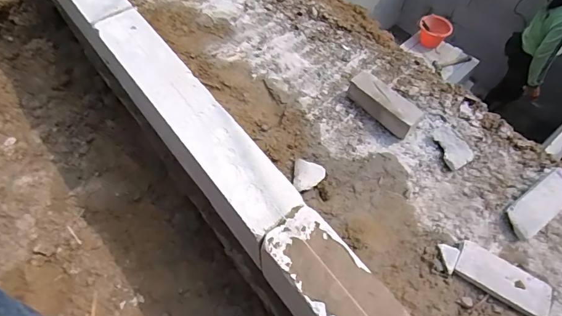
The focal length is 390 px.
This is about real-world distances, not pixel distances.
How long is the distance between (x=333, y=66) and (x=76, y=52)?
75.1cm

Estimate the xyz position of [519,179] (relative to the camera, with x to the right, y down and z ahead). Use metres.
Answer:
(0.549, 0.049, 0.862)

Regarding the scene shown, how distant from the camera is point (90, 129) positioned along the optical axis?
1.078m

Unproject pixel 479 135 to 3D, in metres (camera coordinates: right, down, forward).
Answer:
(0.488, -0.057, 0.922)

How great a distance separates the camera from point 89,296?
2.884 feet

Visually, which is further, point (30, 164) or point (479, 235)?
point (30, 164)

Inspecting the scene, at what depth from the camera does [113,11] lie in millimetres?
786

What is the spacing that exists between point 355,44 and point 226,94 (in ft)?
1.328

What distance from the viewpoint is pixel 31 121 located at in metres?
1.108

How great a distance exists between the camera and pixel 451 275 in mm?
767

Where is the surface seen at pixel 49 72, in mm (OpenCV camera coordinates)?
(-659, -245, 1127)

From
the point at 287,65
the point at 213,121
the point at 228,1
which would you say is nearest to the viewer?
the point at 213,121

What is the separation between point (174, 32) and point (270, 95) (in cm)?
35.3

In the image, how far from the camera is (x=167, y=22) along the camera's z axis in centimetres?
111.4

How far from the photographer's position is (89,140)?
1070 millimetres

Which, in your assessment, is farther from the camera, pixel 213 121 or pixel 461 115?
pixel 461 115

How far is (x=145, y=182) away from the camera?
100.8 centimetres

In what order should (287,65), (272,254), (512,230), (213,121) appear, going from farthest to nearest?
(287,65), (512,230), (213,121), (272,254)

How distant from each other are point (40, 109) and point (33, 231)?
1.201ft

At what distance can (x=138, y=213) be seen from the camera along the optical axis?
981 millimetres

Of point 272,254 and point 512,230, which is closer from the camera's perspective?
point 272,254

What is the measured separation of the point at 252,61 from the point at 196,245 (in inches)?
19.47

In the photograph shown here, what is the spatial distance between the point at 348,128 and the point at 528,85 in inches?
67.01
